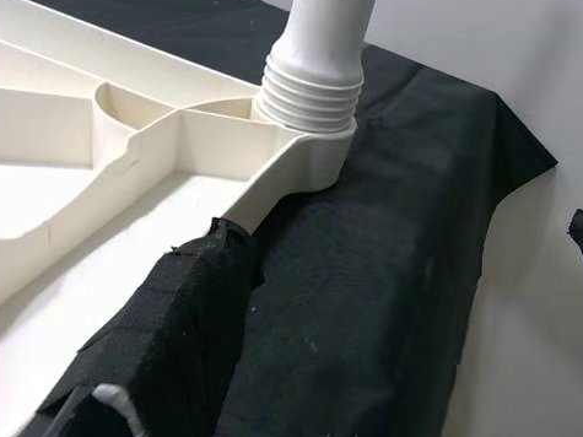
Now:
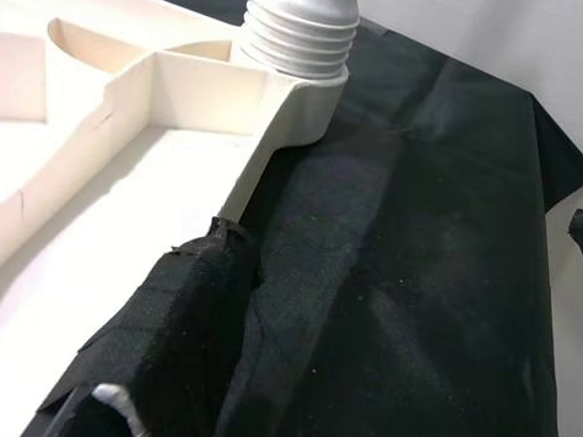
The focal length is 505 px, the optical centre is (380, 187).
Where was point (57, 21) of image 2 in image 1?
[105, 85]
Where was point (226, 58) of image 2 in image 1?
[245, 114]
